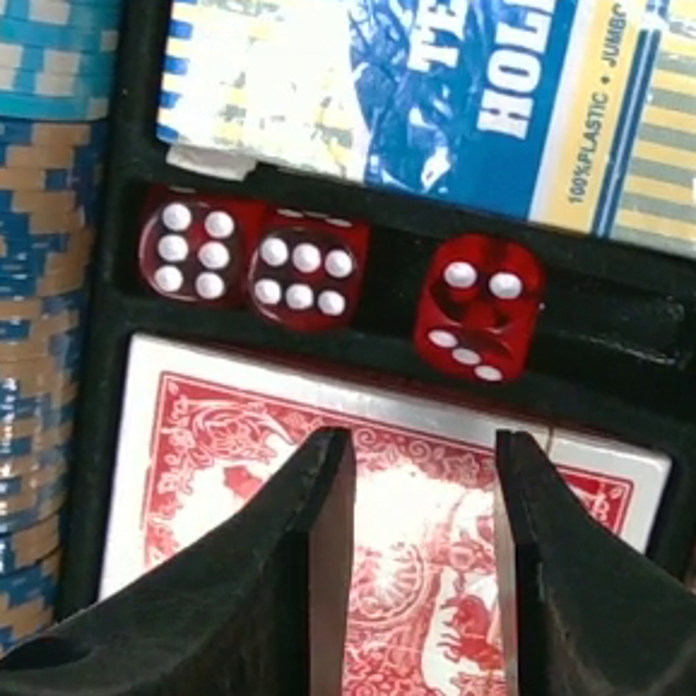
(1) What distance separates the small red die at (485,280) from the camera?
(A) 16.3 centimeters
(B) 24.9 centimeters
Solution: A
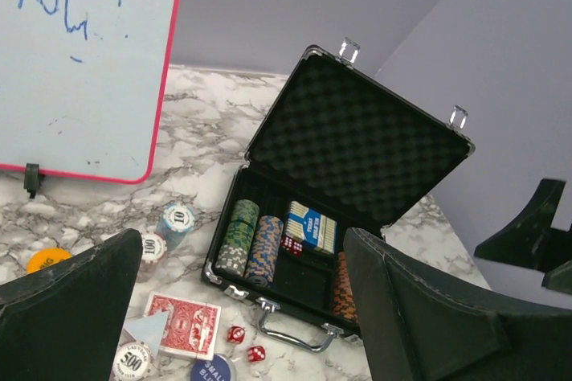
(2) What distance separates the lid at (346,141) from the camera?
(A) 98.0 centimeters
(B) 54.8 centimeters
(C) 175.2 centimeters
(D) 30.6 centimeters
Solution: B
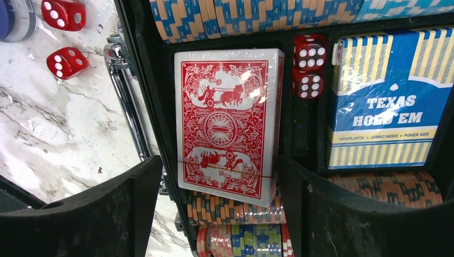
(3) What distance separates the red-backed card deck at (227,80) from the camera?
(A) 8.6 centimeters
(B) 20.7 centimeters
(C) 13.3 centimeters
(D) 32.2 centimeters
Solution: C
